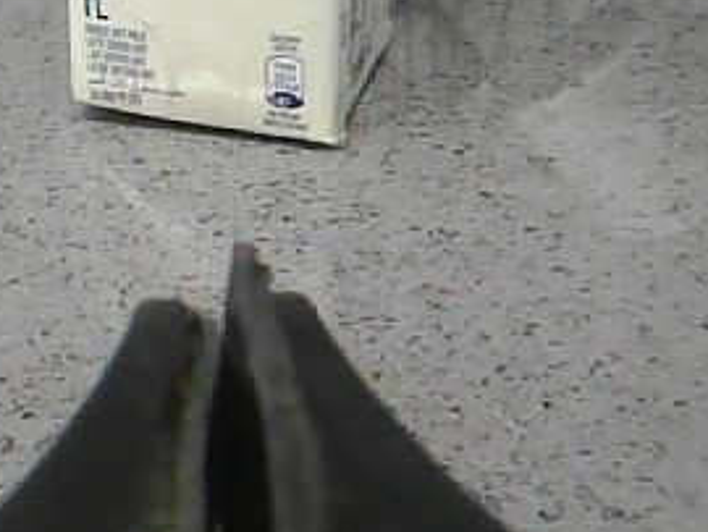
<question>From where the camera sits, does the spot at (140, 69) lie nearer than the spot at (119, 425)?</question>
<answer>No</answer>
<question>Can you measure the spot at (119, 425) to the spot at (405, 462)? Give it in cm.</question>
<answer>1.9 cm</answer>
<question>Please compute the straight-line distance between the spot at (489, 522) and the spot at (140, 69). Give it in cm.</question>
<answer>27.2 cm</answer>
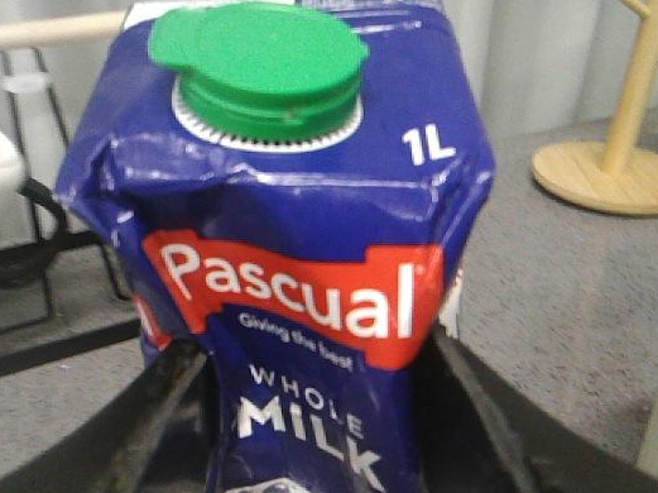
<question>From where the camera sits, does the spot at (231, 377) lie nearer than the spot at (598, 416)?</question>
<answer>Yes</answer>
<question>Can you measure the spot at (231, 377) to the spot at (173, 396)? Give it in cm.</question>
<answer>2.7 cm</answer>
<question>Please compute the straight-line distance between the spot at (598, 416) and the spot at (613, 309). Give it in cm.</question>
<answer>10.2 cm</answer>
